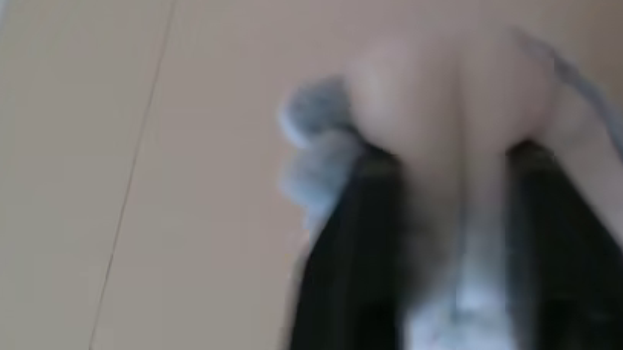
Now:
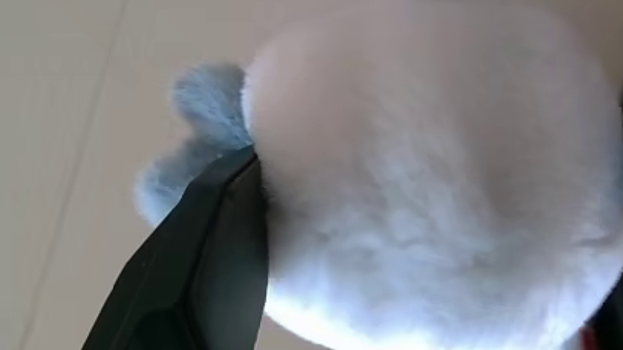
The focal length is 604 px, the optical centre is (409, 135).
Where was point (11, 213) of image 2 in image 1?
[67, 258]
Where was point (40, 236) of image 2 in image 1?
[93, 284]
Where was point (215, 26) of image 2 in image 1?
[248, 85]
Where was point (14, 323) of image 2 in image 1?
out of view
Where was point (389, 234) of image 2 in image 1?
out of view
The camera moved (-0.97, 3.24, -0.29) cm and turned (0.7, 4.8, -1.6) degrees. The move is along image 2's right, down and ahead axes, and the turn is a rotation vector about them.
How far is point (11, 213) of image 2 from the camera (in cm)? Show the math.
In image 1: (67, 258)
Lens distortion: small
Corrected for the turn = (67, 258) rotated by (-0.7, -4.8, 1.6) degrees = (-8, 262)
Parallax in y = 262 - 213 = 49 px
Pixels from centre = 262 - 135 = 127 px
Depth = (focal length * move down - pixels from centre * move ahead) / parallax = (604 * 3.24 - 127 * (-0.29)) / 49 = (1956.96 - (-36.83)) / 49 = 1993.79 / 49 = 40.7 cm
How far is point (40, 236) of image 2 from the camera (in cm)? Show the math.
In image 1: (93, 284)
Lens distortion: small
Corrected for the turn = (93, 284) rotated by (-0.7, -4.8, 1.6) degrees = (20, 289)
Parallax in y = 289 - 236 = 53 px
Pixels from centre = 289 - 135 = 154 px
Depth = (focal length * move down - pixels from centre * move ahead) / parallax = (604 * 3.24 - 154 * (-0.29)) / 53 = (1956.96 - (-44.66)) / 53 = 2001.62 / 53 = 37.8 cm
